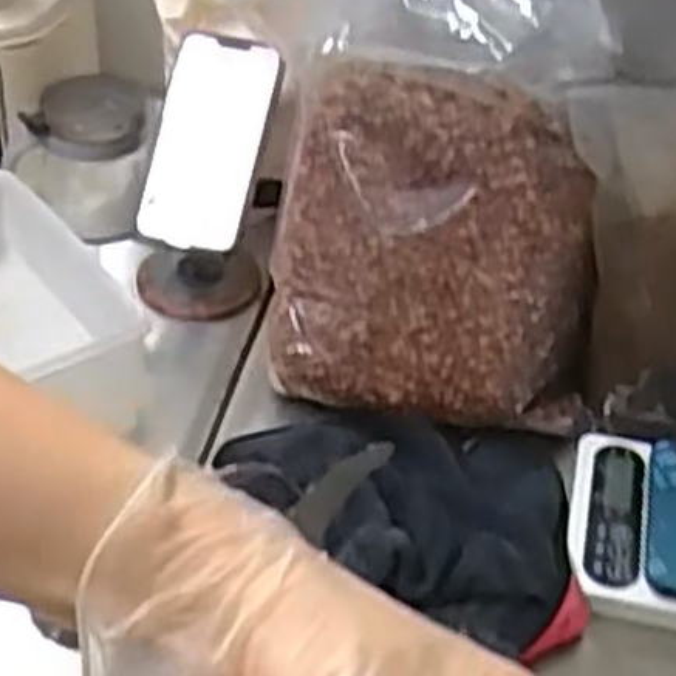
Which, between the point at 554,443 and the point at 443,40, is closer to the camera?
the point at 443,40

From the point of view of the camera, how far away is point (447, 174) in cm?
76.3

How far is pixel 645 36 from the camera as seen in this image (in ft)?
2.306

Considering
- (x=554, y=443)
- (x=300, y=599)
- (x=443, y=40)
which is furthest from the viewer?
(x=554, y=443)

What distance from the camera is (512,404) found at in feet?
2.570

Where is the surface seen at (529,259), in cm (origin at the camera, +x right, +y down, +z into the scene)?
(12.4, -5.1, 77.3)

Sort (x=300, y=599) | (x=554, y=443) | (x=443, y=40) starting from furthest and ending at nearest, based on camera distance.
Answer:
(x=554, y=443), (x=443, y=40), (x=300, y=599)

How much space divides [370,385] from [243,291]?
0.159 metres

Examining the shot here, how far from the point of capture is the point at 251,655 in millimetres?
325

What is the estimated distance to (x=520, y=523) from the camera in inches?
29.95

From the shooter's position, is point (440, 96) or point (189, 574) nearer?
point (189, 574)

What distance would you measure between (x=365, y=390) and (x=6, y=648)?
26.8 centimetres

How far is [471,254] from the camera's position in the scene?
0.776 metres

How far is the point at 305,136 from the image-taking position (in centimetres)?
79.8

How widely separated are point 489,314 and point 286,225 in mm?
151

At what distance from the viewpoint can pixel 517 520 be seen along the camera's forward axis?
0.763 m

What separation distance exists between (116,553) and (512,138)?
484 millimetres

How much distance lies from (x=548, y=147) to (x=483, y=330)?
0.410ft

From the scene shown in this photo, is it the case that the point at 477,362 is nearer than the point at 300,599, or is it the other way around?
the point at 300,599

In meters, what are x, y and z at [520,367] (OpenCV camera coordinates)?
(0.118, 0.019, 0.777)

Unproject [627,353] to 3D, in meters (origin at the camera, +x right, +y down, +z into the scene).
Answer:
(0.199, 0.011, 0.821)

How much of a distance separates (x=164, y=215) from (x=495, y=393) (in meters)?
0.273

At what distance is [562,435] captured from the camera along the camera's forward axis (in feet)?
2.702
